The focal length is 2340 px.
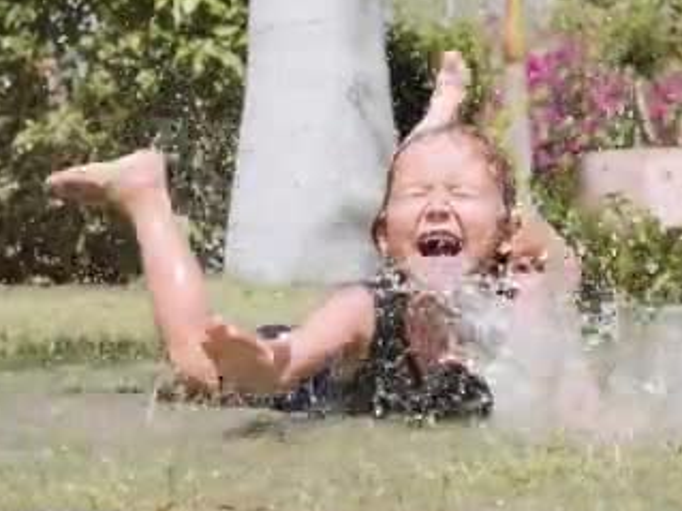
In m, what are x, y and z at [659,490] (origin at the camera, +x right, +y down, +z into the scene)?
(0.56, 0.42, 4.15)

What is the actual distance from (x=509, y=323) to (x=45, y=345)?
306 cm

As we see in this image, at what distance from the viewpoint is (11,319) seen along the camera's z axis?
954 centimetres

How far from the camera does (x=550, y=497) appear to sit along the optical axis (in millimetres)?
4095

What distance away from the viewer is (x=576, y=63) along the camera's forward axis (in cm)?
1811

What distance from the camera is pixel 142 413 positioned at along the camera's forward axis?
19.9 feet

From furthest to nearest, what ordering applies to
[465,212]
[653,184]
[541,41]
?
[541,41]
[653,184]
[465,212]

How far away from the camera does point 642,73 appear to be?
19829 millimetres

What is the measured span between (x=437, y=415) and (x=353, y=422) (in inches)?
8.5

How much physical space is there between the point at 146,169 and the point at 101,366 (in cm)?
225

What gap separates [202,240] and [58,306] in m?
2.62

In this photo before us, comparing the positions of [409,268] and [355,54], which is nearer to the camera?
[409,268]

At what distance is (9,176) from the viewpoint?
12795 mm

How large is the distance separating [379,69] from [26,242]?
2.40m

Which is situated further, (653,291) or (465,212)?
(653,291)

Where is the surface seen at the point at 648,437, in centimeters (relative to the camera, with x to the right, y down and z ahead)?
(68, 40, 518)

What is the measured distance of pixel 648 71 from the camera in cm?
1986

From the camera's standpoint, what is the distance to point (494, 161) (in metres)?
5.66

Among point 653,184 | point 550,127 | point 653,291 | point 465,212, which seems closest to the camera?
point 465,212

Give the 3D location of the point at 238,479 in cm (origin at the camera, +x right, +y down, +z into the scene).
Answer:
(-20, 43, 449)

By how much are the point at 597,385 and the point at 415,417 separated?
20.5 inches

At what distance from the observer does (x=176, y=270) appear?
5304 mm

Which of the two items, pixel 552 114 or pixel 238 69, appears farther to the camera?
pixel 552 114
